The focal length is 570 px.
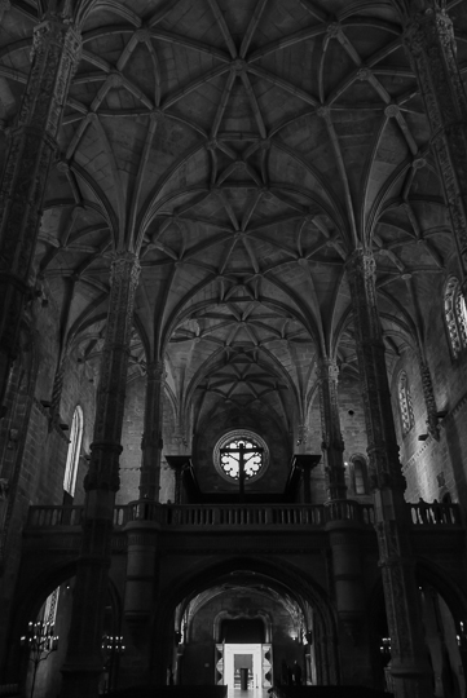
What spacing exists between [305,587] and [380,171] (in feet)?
54.9

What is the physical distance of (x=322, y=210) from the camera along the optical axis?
23.8 meters

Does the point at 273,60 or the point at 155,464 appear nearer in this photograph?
the point at 273,60

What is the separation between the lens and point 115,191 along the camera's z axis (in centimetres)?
2199

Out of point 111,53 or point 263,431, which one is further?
point 263,431

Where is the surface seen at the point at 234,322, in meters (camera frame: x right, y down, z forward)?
(0.08, -1.56, 33.55)

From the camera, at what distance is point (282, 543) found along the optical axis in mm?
23321

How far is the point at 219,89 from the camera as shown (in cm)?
2104

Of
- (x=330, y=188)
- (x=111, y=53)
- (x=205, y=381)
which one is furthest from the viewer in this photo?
(x=205, y=381)

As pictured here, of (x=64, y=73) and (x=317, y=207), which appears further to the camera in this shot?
(x=317, y=207)

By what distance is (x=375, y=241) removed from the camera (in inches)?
1031

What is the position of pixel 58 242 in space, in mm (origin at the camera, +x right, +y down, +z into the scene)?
(-7529, -4605, 24687)

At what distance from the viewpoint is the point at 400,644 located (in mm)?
15415

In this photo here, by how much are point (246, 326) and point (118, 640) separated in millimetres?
18874

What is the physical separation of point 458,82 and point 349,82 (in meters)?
8.18

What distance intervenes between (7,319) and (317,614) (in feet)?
63.6

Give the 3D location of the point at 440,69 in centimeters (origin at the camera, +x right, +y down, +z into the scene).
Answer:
(462, -626, 1276)

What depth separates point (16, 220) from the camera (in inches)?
412

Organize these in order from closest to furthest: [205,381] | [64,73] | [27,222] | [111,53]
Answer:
[27,222] → [64,73] → [111,53] → [205,381]

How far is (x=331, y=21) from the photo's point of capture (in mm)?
18194

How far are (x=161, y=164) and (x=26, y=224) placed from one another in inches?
508

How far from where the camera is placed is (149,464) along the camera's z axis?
24895 mm

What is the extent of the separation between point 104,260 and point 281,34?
12.8 metres
